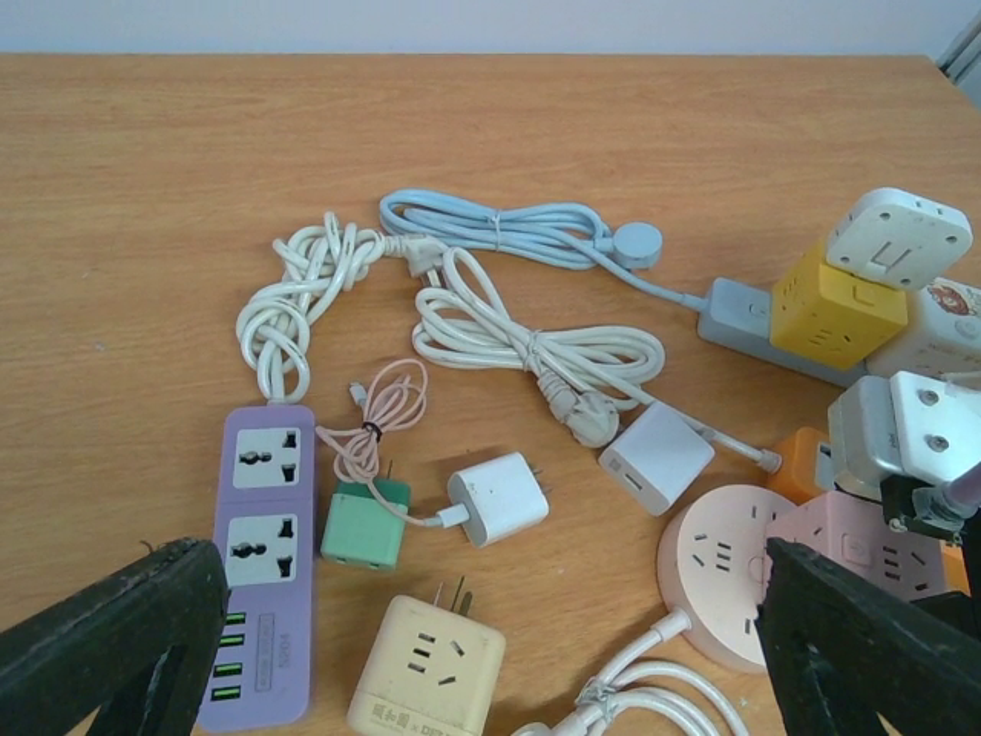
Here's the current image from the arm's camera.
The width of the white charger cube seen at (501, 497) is 43 mm.
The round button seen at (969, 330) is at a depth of 374 mm.
